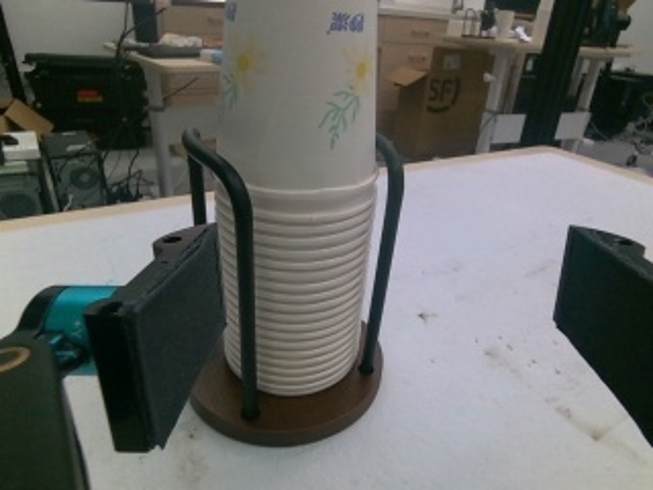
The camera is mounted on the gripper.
1. Pixel (445, 303): more than 0.2 m from the lens or not?
yes
2. Need depth of pixel (170, 64) from the camera.
roughly 1.27 m
3. What's the distance from my viewpoint to pixel (223, 417)?
roughly 0.20 m
4. What's the depth of pixel (137, 194) in this frame?
roughly 1.90 m
